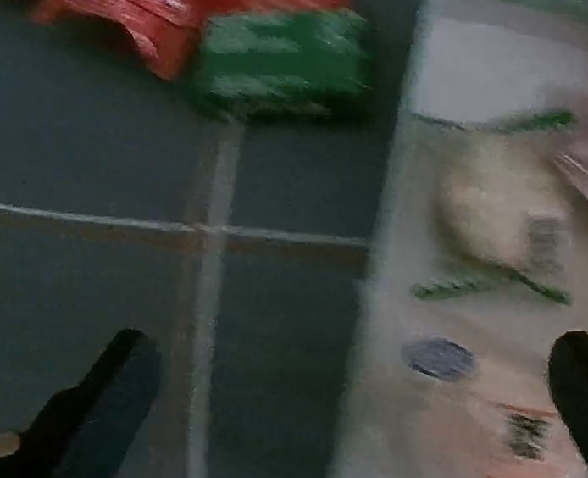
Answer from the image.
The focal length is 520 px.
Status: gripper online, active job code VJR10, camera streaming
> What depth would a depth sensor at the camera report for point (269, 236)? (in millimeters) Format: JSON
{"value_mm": 207}
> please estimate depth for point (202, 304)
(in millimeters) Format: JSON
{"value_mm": 204}
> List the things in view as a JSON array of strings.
["red item", "green pack", "pale packaging with green markings", "beige rounded shape", "blue-grey oval", "dark grey surface with pale lines", "dark gripper fingers"]
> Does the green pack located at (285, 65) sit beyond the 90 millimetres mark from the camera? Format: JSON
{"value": true}
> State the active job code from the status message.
VJR10
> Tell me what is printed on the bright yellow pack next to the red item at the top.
The pack next to the red item is green, not yellow, and its pale markings are too blurred to read.
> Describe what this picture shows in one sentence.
A blurry view past two dark gripper fingers shows a dark grey surface with crossing pale lines, some bright packaging at the top and pale packaging with printed markings on the right.
